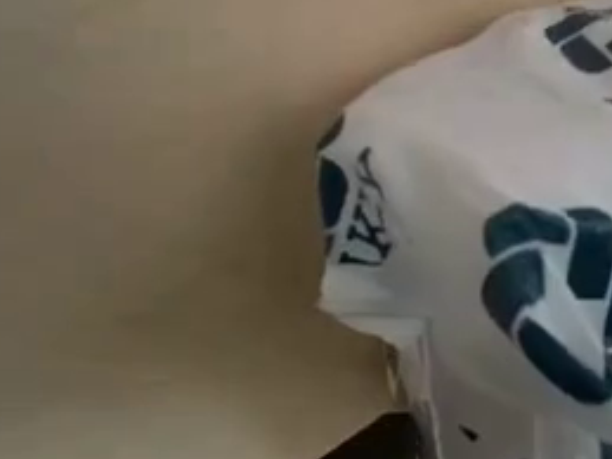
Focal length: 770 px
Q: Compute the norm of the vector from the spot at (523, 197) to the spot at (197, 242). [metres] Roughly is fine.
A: It comes to 0.05 m.
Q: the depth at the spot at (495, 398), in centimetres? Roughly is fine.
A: That's 9 cm.
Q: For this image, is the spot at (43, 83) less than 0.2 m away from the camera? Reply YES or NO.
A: YES
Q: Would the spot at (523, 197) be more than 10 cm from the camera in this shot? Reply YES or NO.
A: NO
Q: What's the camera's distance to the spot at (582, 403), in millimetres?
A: Depth: 82 mm.
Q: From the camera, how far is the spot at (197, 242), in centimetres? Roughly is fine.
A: Its depth is about 11 cm.
